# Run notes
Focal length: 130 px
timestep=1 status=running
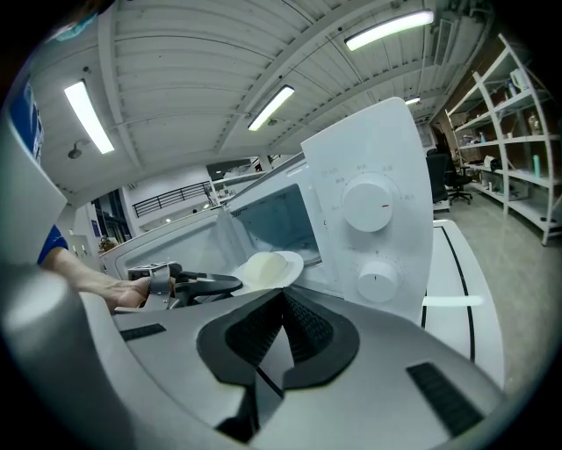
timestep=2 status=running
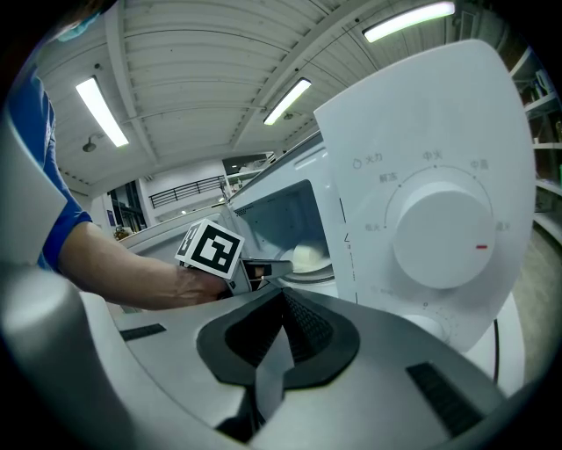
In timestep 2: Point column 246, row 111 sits 2098 mm from the camera.
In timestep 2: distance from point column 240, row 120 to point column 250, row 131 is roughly 439 mm
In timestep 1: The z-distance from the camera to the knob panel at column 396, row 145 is 67 mm.
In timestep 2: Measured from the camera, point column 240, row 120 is 2332 mm away.
